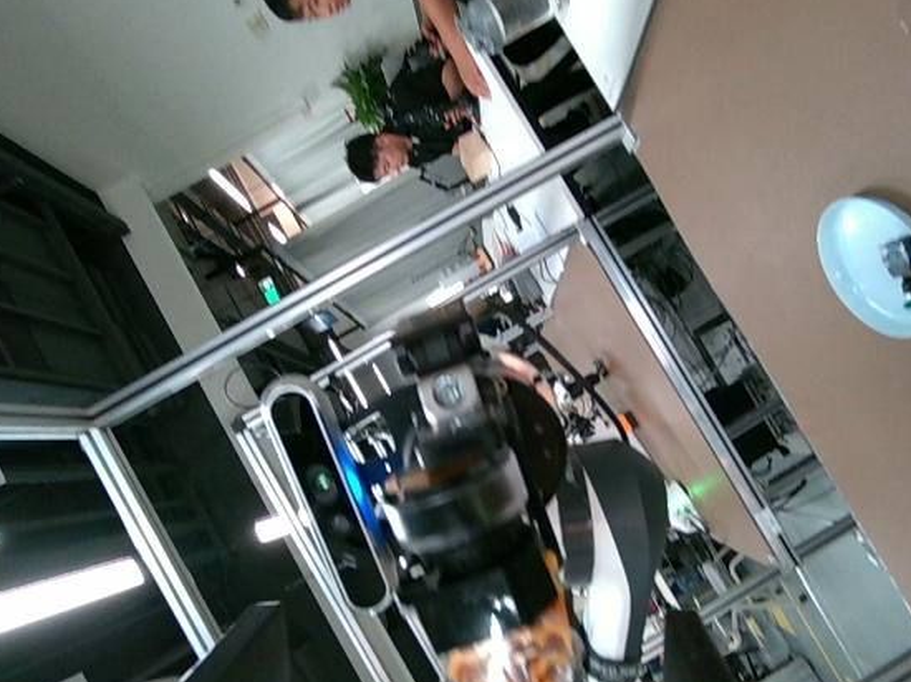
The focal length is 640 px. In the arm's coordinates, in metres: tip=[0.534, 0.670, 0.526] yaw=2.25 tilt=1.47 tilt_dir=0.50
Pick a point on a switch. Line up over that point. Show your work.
Switch: at (515, 679)
Going straight down, the gripper lands: right of the image
Gap right in the image ~ 0.042 m (measured parallel to the ground, though from here the point appears left of the landing spot)
Gap up in the image ~ -0.087 m
Image right, in the arm's axes = (cos(yaw), sin(yaw)) = (cos(2.25), sin(2.25)) = (-0.628, 0.778)
Image up, in the arm's axes = (-sin(yaw), cos(yaw)) = (-0.778, -0.628)
Move = gap right * image right + gap up * image up = 0.042 * (-0.628, 0.778) + (-0.087) * (-0.778, -0.628) = (0.041, 0.087) m
Goal = tip + move = (0.534, 0.670) + (0.041, 0.087) = (0.575, 0.757) m
Length of the move = sqrt(0.041**2 + 0.087**2) = 0.096 m
Lined up before the move (within 0.02 m)? 0.096 >= 0.02, so no
